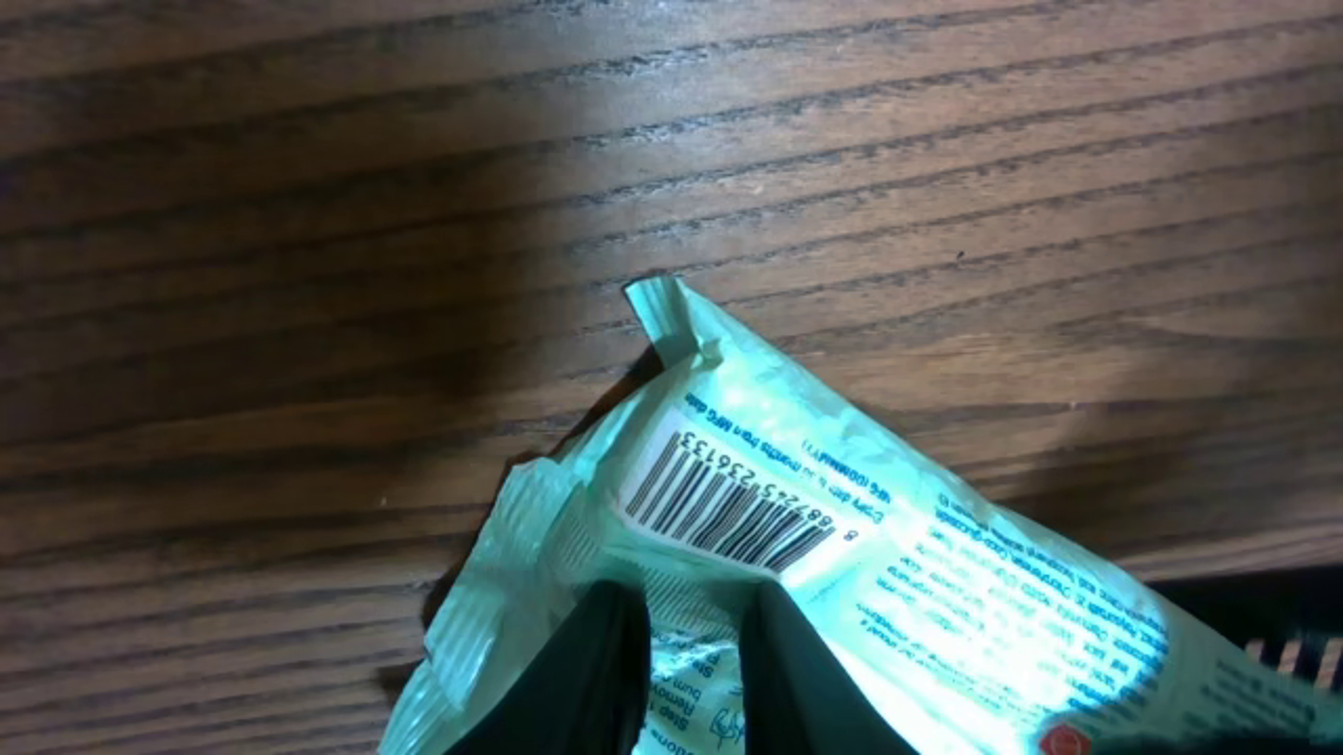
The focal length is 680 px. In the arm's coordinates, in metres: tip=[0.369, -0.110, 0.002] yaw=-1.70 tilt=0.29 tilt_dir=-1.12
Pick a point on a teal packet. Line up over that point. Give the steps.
Teal packet: at (735, 483)
Going straight down, the gripper lands at: (666, 620)
Offset right in the image ≈ 0.008 m
Offset up in the image ≈ 0.022 m
Image right, in the arm's axes = (cos(yaw), sin(yaw)) = (cos(-1.70), sin(-1.70)) = (-0.129, -0.992)
Image up, in the arm's axes = (-sin(yaw), cos(yaw)) = (0.992, -0.129)
Move = offset right × image right + offset up × image up = 0.008 × (-0.129, -0.992) + 0.022 × (0.992, -0.129) = (0.021, -0.011) m
New position = tip + move = (0.369, -0.110) + (0.021, -0.011) = (0.390, -0.121) m
Length of the move = √(0.021² + (-0.011)²) = 0.024 m
Lined up to begin with (within 0.02 m)? 0.024 ≥ 0.02, so no
